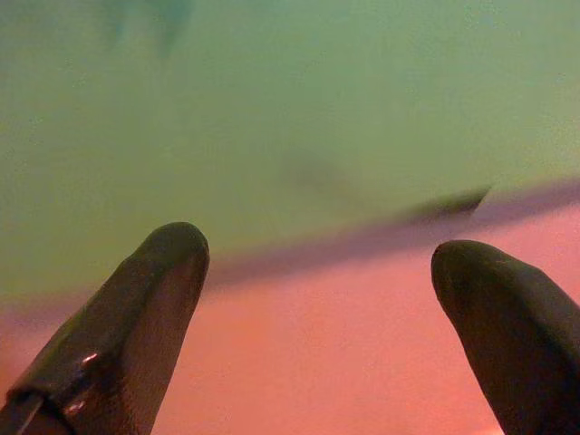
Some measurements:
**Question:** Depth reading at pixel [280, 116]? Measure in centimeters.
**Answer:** 19.8 centimeters.

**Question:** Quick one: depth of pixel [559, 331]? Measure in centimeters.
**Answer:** 6.2 centimeters.

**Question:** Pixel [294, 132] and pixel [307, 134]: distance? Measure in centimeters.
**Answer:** 0.8 centimeters.

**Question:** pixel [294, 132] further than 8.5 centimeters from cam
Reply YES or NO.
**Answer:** YES.

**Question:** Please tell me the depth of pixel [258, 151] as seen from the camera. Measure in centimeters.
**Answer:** 20.6 centimeters.

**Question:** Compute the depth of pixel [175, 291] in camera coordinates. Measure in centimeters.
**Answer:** 7.7 centimeters.

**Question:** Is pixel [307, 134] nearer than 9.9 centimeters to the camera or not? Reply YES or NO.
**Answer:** NO.

